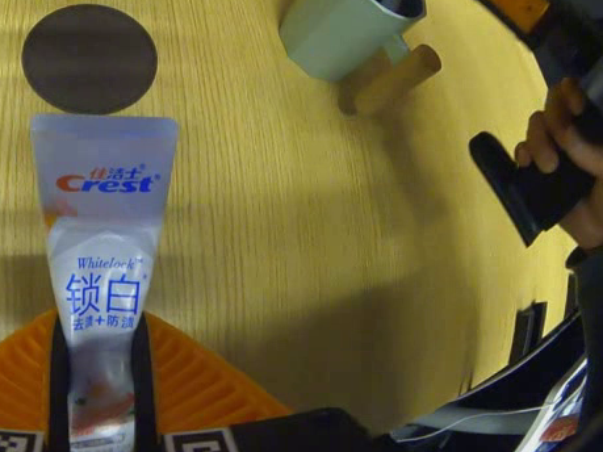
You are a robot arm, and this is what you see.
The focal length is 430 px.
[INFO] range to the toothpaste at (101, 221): 10.1 cm
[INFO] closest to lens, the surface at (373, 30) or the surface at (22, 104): the surface at (22, 104)
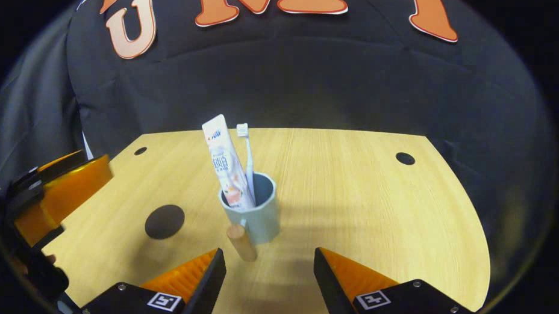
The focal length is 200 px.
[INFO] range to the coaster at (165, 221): 30.7 cm
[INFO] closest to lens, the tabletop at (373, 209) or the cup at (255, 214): the cup
